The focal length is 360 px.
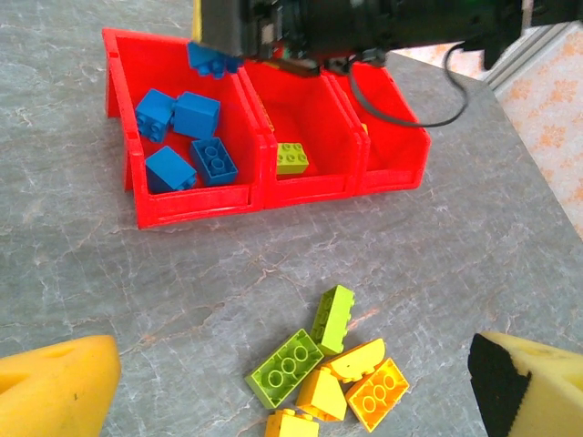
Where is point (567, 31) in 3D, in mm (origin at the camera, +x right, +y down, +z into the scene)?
(591, -395, 748)

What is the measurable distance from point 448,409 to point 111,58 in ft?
1.54

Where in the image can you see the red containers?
(393, 164)

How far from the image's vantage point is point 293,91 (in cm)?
46.2

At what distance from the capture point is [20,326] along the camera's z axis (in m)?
0.26

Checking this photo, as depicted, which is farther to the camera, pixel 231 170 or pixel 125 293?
pixel 231 170

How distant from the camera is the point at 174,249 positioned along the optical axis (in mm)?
332

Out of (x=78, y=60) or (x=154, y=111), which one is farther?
(x=78, y=60)

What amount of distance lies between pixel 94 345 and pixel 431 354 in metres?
0.39

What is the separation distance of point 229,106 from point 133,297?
208 mm

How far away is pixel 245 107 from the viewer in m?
0.35

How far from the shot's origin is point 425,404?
363 millimetres

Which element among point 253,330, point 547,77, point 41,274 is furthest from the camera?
point 547,77

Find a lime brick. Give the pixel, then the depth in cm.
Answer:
[291,157], 42.1 cm

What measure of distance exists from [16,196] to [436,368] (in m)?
0.44

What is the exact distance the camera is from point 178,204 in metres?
0.31

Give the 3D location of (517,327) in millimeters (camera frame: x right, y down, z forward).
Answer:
(311, 145, 477)

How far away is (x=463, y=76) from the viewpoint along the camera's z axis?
0.81 metres

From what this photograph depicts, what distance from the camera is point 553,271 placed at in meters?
0.58
